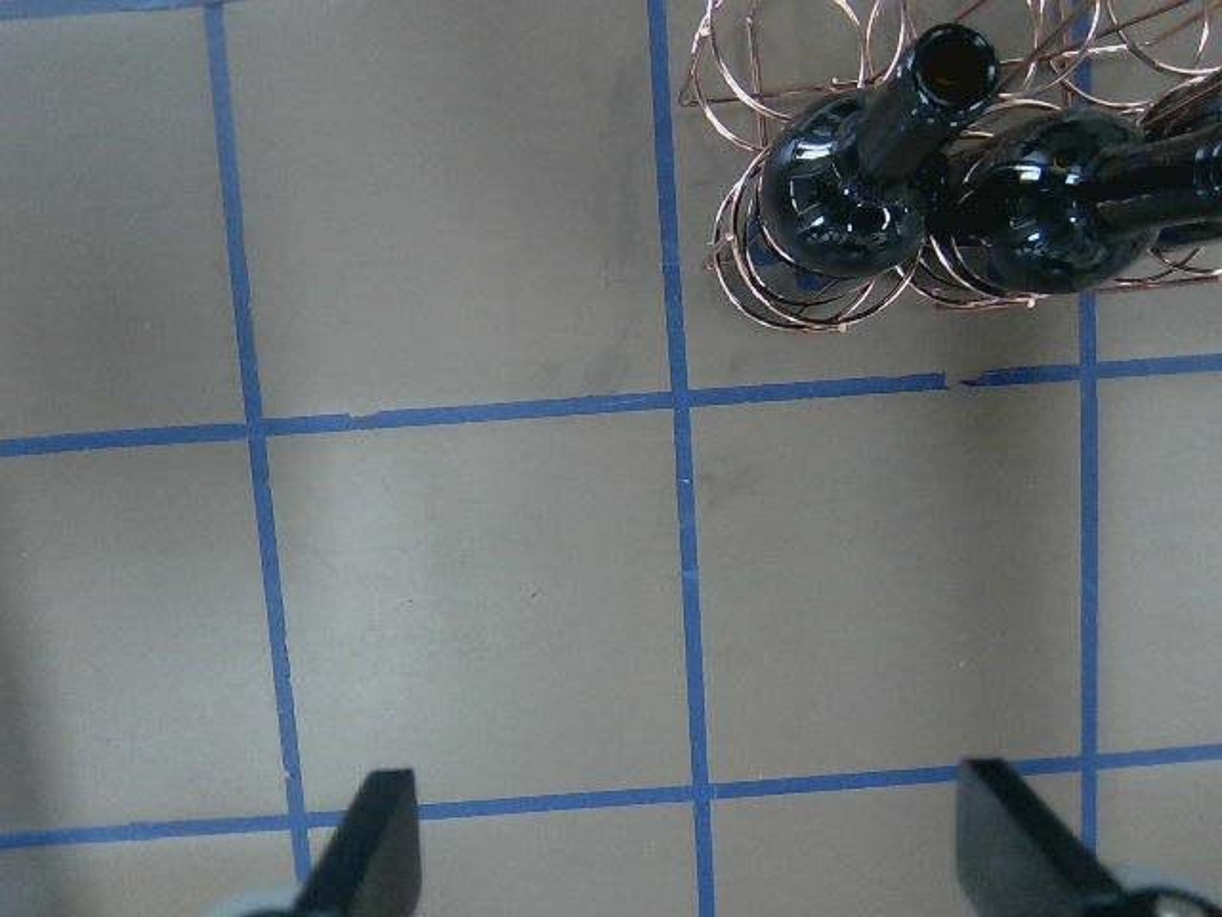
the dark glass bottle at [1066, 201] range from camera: 32.6 centimeters
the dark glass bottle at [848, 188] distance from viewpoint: 32.0 centimeters
